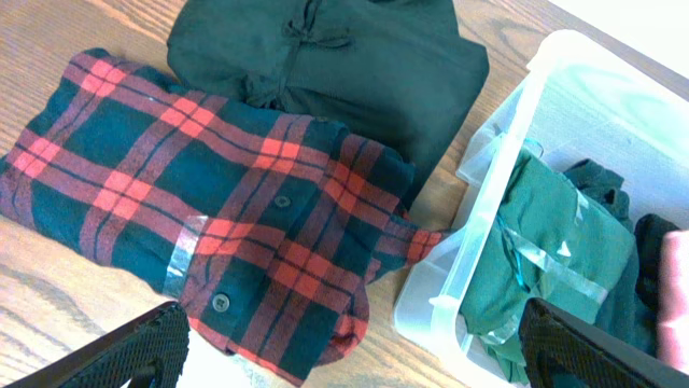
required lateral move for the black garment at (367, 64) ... right
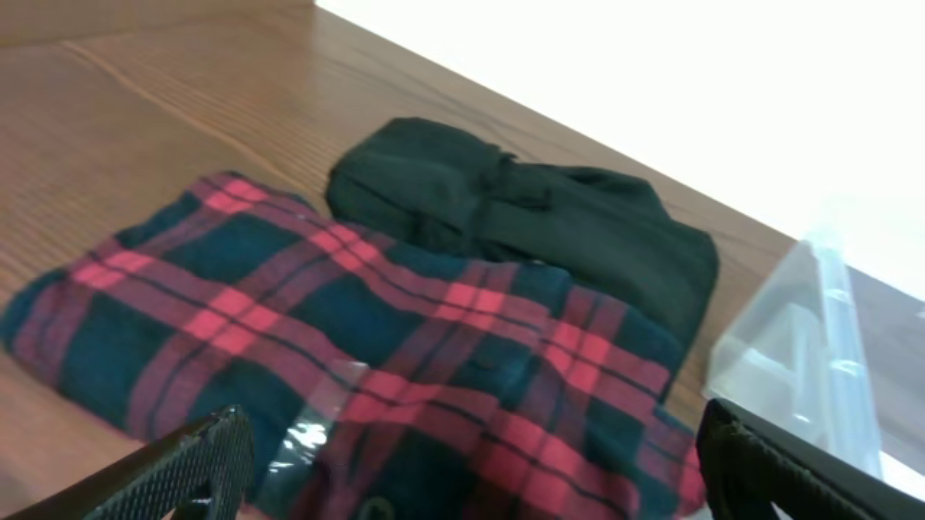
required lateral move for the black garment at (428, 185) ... left
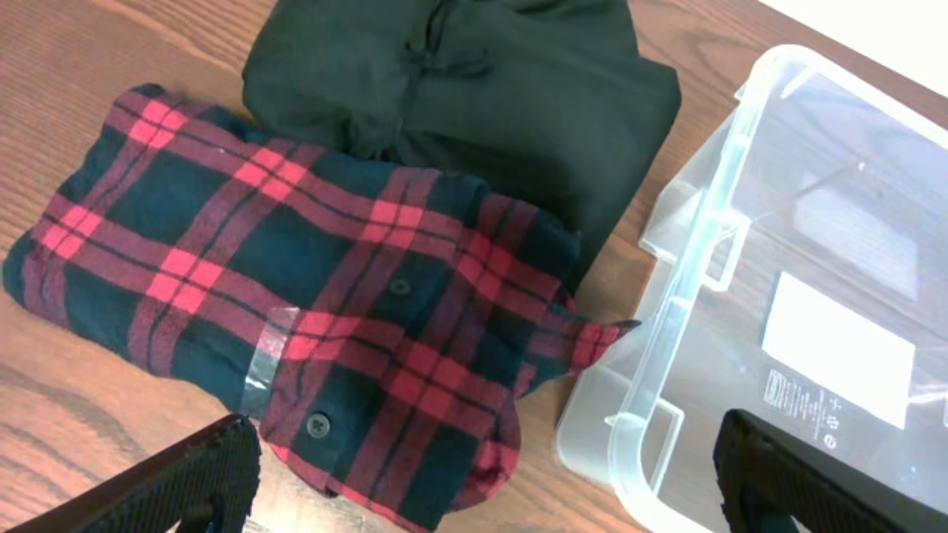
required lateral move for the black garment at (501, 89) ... right
